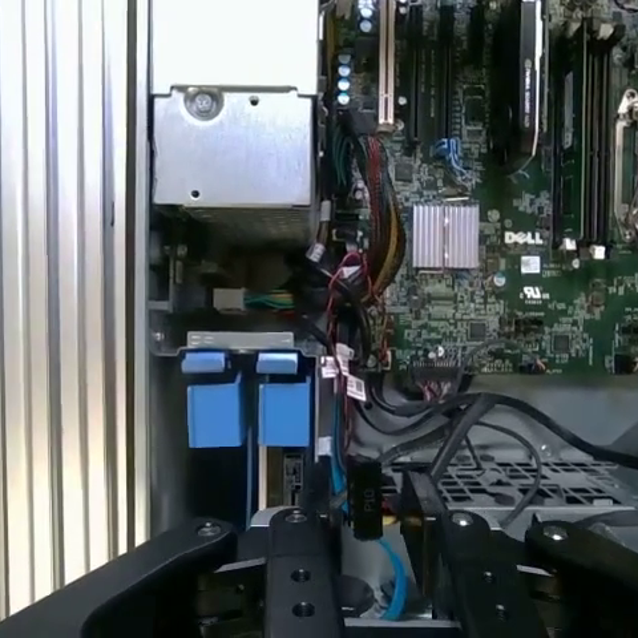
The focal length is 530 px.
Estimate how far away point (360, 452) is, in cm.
36.0
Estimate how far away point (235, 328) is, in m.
0.276
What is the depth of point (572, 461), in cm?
35.8
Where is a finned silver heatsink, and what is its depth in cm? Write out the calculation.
Pixel: (445, 231)
Opposite edges: (445, 205), (445, 269)
Size in the image = 269 - 205 = 64 px
Physical size ≈ 4.2 cm
Distance = focal length * physical size / size in the image = 530 * 4.2 / 64 = 34.8 cm
